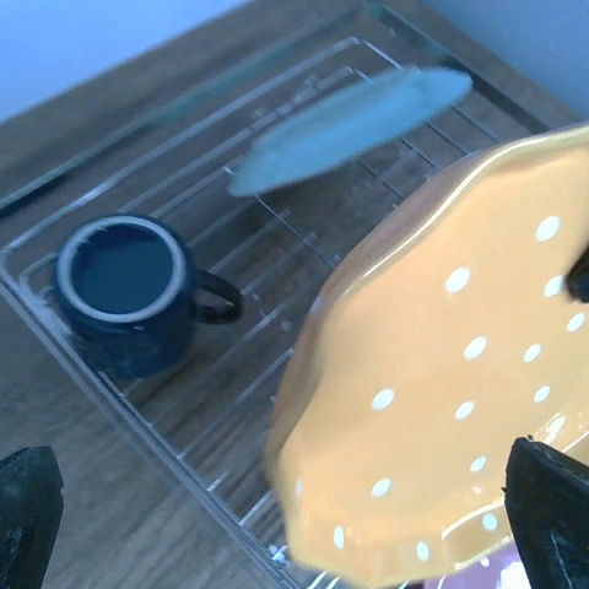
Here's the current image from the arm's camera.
Seen from the camera, would moving rightward make the gripper's sideways miss of the mug near 129,281 worse?
[A] no
[B] yes
B
For a grab at the centre of this view, which way would the grab be too far relative to the mug near 129,281, right or left?
[A] right
[B] left
A
